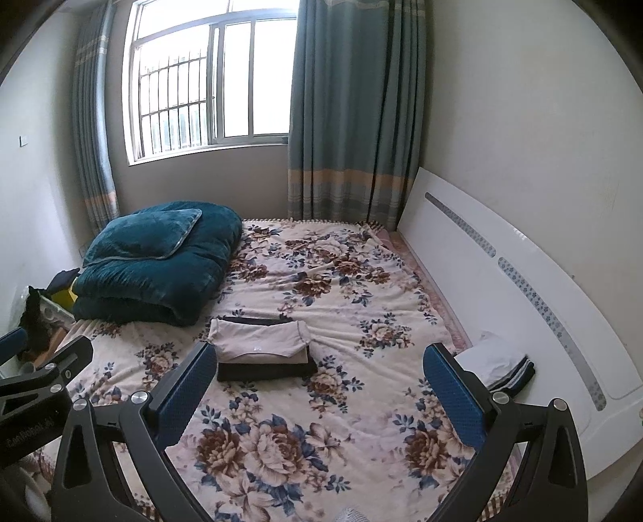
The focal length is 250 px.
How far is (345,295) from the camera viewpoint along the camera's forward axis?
950 millimetres

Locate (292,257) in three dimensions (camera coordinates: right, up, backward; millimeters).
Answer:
(-116, 64, -1129)

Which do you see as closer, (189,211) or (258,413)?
(258,413)

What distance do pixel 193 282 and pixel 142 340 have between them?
298mm

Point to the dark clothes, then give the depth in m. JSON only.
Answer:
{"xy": [265, 372], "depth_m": 0.657}

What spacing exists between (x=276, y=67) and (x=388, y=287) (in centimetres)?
148.3

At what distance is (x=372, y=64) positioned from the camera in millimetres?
988

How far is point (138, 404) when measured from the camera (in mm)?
61

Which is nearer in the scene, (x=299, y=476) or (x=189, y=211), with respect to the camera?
(x=299, y=476)

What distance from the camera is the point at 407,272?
1082 mm

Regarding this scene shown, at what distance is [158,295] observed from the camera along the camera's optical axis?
0.674 m

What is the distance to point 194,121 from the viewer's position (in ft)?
4.489

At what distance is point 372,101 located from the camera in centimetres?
113.4

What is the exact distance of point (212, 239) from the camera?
3.146 feet

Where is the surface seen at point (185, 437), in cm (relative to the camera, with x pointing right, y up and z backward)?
(-34.3, -43.1, -46.1)

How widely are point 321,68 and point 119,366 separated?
1648 mm

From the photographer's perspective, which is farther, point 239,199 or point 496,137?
point 239,199

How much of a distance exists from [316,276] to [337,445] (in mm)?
672

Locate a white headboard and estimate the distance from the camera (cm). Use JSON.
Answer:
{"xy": [523, 281], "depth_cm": 57.9}
